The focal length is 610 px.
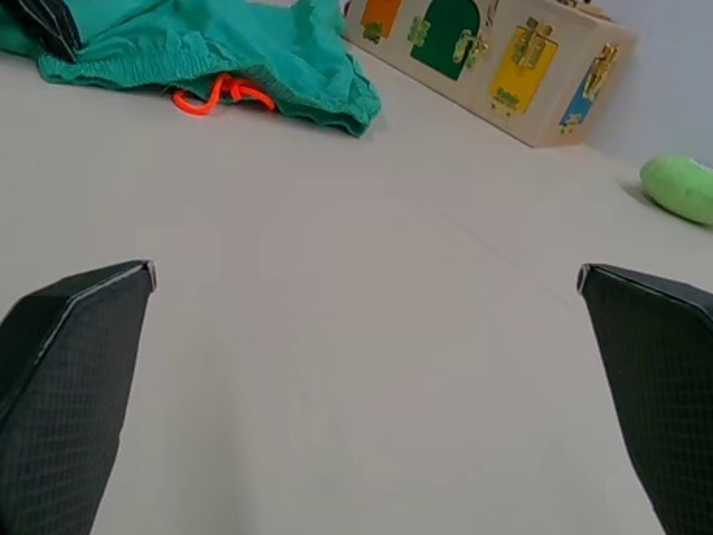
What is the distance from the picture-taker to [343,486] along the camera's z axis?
0.599 ft

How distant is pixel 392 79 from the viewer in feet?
2.127

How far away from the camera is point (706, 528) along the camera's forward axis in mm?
70

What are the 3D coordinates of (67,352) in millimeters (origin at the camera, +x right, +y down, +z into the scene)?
(-33, 10, 68)

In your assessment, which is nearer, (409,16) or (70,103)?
(70,103)

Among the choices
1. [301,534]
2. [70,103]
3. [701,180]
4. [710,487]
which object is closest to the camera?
[710,487]

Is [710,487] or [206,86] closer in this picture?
[710,487]

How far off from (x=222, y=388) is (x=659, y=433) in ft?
0.476

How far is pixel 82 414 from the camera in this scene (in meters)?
0.072

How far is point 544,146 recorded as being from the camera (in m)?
0.618

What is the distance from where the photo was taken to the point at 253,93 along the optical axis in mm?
414

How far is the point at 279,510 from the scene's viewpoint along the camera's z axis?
169mm

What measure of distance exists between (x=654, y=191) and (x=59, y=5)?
1.684 feet

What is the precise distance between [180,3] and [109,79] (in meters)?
0.150

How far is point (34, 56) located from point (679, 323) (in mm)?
406

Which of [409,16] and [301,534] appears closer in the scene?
[301,534]

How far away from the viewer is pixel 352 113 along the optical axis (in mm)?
438

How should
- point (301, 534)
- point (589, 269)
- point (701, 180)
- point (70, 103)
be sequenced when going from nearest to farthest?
point (589, 269), point (301, 534), point (70, 103), point (701, 180)

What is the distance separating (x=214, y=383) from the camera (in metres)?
0.198

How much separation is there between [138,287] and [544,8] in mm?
585

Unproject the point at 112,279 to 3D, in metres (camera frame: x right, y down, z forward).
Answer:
(-0.034, 0.002, 0.084)

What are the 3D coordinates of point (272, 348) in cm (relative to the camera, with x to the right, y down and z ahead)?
(-3.1, 2.9, 22.2)

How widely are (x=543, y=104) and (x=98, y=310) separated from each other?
58.4 cm
